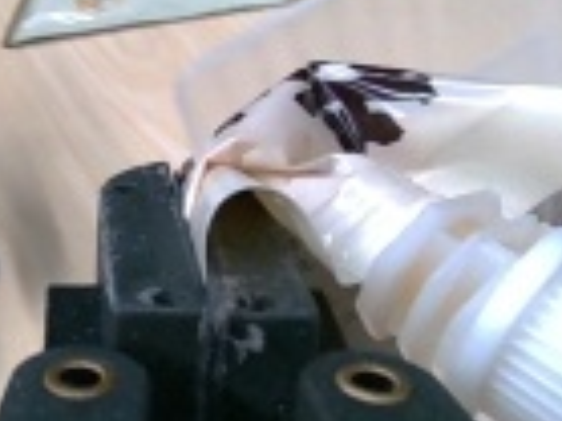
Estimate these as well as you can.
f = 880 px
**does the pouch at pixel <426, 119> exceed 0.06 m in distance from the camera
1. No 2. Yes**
2

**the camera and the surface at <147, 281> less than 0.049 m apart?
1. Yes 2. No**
2

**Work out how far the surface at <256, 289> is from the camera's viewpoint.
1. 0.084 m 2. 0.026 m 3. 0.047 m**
1

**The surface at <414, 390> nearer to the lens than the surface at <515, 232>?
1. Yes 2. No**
1

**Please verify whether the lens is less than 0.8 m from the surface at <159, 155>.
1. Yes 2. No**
1

